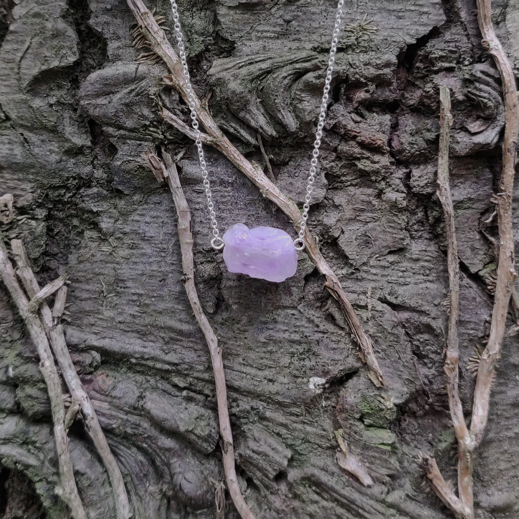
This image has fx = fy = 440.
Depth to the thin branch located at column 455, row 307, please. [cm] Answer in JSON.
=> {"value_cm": 9.2}
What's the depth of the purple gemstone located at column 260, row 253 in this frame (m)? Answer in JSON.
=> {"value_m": 0.095}
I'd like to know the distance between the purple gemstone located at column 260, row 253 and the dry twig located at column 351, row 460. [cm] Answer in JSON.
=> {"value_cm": 4.7}
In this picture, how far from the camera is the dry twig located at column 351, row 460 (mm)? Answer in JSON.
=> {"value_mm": 90}
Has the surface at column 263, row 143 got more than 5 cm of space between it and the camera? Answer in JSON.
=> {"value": true}
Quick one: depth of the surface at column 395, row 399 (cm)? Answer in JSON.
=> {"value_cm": 9.1}
